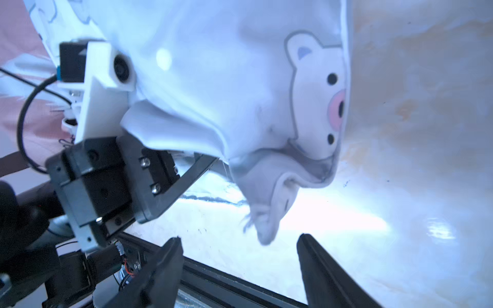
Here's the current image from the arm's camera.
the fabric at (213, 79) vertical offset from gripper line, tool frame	Up 7.7 centimeters
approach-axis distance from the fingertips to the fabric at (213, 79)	5.1 centimeters
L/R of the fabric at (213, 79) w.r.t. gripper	Left
